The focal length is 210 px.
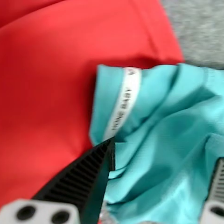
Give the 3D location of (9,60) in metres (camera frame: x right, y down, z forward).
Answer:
(-0.070, -0.035, 0.149)

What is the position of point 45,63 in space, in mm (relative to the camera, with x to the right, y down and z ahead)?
(-46, -33, 149)

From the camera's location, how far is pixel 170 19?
151mm

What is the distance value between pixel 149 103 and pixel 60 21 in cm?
8.1

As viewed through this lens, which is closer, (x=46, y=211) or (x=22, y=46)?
(x=46, y=211)

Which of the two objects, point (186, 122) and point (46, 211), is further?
point (186, 122)

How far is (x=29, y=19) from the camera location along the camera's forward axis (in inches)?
5.62

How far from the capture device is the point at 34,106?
154 millimetres

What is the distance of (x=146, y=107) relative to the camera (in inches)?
5.67

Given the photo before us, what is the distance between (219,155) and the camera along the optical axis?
103mm

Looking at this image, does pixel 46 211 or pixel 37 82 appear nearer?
pixel 46 211

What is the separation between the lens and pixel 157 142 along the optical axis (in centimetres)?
14.4

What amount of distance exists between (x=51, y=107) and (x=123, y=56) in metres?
0.06

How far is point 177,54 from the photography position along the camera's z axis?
0.15 metres

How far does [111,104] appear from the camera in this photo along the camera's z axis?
13.9 centimetres

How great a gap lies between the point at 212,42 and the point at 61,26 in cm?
10.8

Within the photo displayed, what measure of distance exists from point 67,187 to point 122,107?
6.6 centimetres
